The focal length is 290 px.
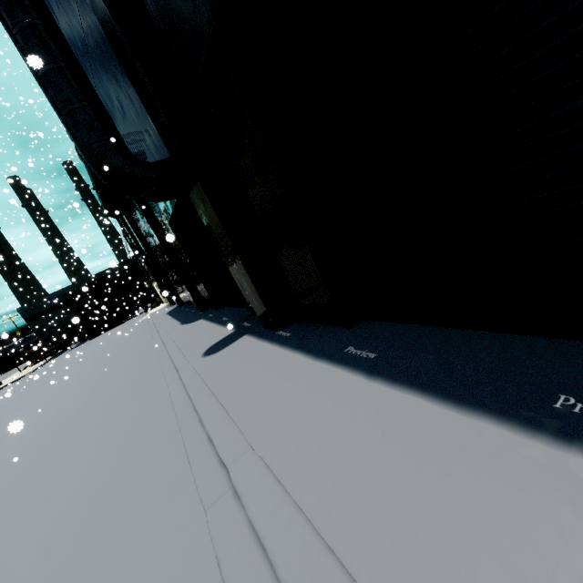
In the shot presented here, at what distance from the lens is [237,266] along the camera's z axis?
6781mm

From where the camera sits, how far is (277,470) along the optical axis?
2.89 meters

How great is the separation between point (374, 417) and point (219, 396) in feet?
9.79

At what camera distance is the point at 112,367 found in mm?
14242

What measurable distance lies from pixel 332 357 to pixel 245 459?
1879mm

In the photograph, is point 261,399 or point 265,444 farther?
point 261,399

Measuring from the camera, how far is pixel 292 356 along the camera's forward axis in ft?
16.9

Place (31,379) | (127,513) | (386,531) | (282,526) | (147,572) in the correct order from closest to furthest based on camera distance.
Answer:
(386,531)
(282,526)
(147,572)
(127,513)
(31,379)

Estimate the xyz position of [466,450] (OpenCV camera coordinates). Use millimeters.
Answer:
(1319, 1196, 2193)

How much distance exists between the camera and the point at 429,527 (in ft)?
6.07

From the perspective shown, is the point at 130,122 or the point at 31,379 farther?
the point at 31,379

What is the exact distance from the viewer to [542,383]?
2414 millimetres

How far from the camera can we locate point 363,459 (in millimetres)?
2545

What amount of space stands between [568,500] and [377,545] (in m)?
1.15

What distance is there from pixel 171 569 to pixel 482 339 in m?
3.89

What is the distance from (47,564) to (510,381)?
5.63 metres

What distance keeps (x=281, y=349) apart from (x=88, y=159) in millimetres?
6019

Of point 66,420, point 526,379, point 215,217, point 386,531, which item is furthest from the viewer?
point 66,420

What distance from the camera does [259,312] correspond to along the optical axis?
23.7 ft

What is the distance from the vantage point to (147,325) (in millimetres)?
25500

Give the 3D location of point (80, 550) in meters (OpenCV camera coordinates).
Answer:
(-2.55, 3.14, 3.53)

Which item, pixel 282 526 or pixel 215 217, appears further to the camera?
pixel 215 217

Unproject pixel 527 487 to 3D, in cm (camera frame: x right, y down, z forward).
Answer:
(146, 122, 180)
